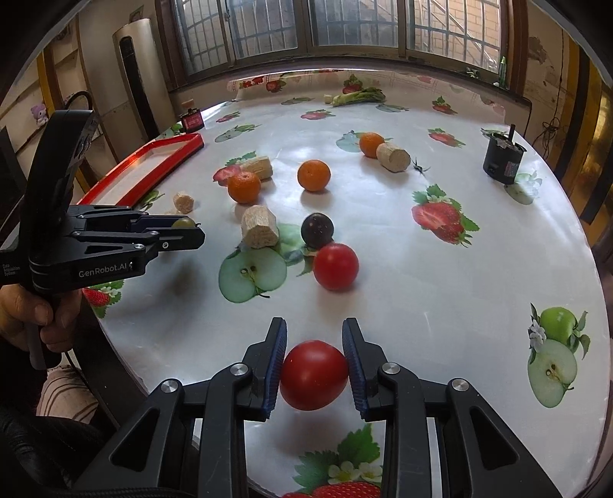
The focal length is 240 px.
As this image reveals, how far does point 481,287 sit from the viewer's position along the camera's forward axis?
157 millimetres

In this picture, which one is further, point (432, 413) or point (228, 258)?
point (228, 258)

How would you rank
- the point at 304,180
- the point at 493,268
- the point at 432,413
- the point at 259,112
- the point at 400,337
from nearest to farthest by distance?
1. the point at 432,413
2. the point at 400,337
3. the point at 493,268
4. the point at 304,180
5. the point at 259,112

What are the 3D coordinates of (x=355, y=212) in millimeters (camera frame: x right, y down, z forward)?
(42, -50, 223)

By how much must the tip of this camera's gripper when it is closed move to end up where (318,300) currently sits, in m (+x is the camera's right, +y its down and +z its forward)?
(0.003, -0.010, 0.038)

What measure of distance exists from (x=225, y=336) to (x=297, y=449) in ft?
0.301

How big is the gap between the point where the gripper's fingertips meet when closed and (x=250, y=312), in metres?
0.059

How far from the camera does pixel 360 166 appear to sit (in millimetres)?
279

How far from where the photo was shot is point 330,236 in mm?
192

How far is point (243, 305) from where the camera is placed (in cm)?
17.0

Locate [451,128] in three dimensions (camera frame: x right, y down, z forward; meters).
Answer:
(0.299, -0.293, 0.383)

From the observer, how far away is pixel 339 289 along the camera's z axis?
172 mm

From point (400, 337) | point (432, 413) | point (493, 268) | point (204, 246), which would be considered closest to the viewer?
point (432, 413)

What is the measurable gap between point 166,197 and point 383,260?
0.301 m

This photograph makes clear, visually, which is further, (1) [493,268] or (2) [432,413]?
(1) [493,268]

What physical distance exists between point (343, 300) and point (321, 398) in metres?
0.085

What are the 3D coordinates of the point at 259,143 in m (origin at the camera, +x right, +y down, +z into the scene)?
(-0.090, -0.206, 0.358)

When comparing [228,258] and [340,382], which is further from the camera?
[228,258]

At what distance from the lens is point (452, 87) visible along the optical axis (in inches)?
17.26

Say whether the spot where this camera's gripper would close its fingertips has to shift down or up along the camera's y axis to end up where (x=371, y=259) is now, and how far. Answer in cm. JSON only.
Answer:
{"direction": "up", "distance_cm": 4.0}

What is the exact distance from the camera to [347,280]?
0.517 ft

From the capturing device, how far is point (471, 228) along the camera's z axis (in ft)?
0.649

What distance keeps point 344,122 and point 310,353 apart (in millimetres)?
432

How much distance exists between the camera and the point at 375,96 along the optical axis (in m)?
0.486

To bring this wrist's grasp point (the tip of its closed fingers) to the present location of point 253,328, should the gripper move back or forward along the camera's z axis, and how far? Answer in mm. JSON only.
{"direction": "forward", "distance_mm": 29}

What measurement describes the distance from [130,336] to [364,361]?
0.196 metres

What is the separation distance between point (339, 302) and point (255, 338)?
0.064 m
